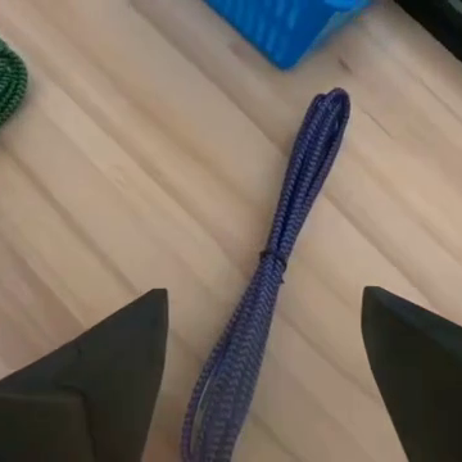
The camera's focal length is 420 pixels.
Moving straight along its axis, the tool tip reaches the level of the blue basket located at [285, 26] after 11 centimetres.
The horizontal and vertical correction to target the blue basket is 1 centimetre right and 8 centimetres up.
